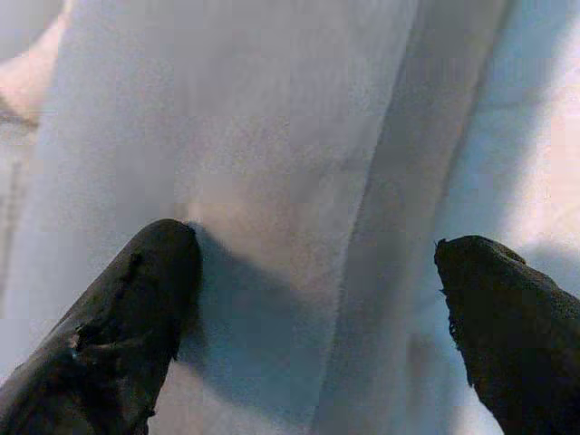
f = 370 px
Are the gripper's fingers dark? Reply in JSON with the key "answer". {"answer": "yes"}
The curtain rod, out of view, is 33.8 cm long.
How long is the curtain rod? 33.8 cm
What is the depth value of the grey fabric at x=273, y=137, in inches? Depth: 3.8 inches.
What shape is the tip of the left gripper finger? The tip of the left finger is rounded.
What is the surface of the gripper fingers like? wrinkled and slightly shiny
